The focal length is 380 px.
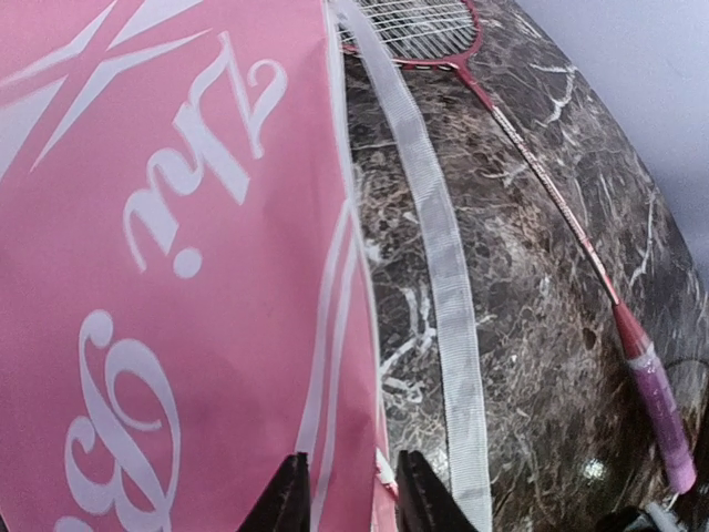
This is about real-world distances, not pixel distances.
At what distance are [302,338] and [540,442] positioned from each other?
0.152 meters

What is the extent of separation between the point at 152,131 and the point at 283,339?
0.105m

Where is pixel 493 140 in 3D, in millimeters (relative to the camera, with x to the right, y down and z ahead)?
(102, -88, 239)

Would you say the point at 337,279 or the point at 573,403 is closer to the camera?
the point at 337,279

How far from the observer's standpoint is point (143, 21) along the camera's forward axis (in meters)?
0.153

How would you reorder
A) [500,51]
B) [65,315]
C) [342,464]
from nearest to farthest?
[65,315], [342,464], [500,51]

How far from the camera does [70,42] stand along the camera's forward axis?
0.446 feet

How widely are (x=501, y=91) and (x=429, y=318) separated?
0.666 ft

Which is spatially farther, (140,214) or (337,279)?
(337,279)

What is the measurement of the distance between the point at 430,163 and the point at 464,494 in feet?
0.590

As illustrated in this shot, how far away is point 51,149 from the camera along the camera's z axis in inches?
4.87

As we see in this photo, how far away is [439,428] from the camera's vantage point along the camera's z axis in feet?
0.542

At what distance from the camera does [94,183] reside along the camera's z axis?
129mm

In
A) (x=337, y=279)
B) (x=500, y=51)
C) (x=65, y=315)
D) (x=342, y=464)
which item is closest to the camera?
(x=65, y=315)

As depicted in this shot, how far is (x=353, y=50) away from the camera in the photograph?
0.711 ft

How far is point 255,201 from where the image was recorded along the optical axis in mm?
153

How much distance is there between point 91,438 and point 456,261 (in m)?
0.188

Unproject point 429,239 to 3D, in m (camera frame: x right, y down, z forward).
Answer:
(0.044, -0.014, 0.193)

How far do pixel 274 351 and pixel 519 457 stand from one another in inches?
5.75

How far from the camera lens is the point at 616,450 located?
0.673 ft

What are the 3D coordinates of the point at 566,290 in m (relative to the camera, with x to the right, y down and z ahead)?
(0.147, 0.016, 0.223)

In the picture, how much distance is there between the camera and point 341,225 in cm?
17.3

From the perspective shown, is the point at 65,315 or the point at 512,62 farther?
the point at 512,62
